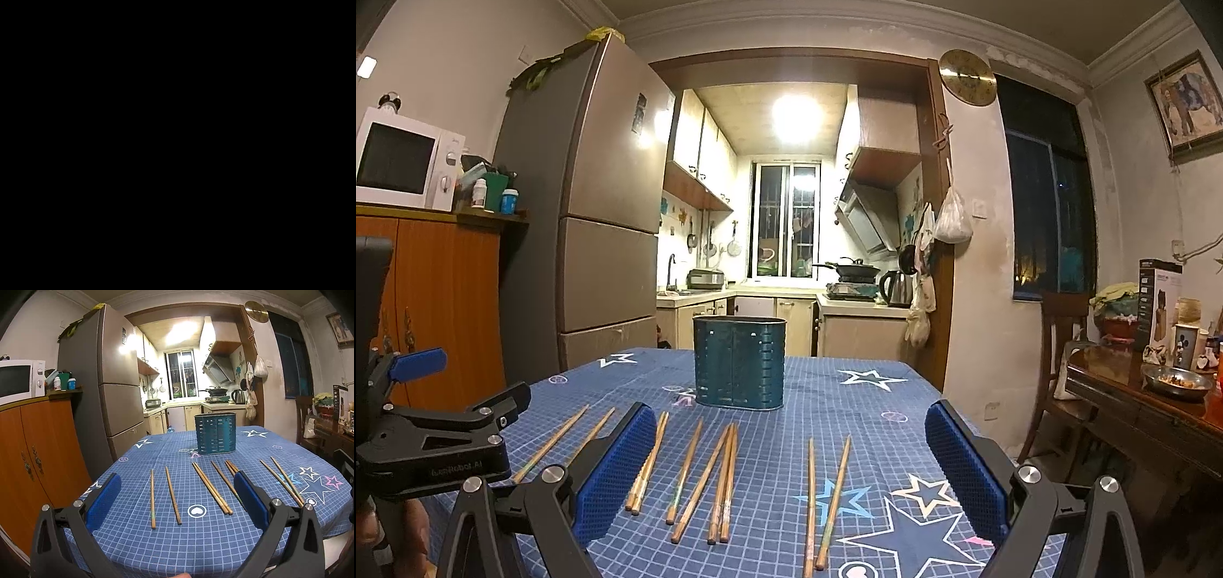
(1) Could you estimate how far the blue tablecloth at <199, 545> is from the camera? Tell me briefly.
Solution: 15.6cm, roughly.
(2) distance camera the teal utensil holder at <215, 433>
Tell me briefly.
Solution: Around 45.7cm.
(3) Is the point at <186, 435> in excess of 160cm from the lens? True or false?
Solution: false
(4) What's the range from the camera to the point at <182, 330>? Tell me briefly.
Solution: About 203.5cm.
(5) What depth would a depth sensor at the camera report for the point at <172, 525>? Answer in a sentence.
Solution: The depth is 20.3cm.
(6) Which has the lower depth value, the point at <271, 414> or the point at <172, 374>? Tell me briefly.
Solution: Closer: the point at <271, 414>
(7) Along the viewing direction, how far away is the point at <172, 460>? Answer in a sentence.
Solution: The depth is 46.6cm.
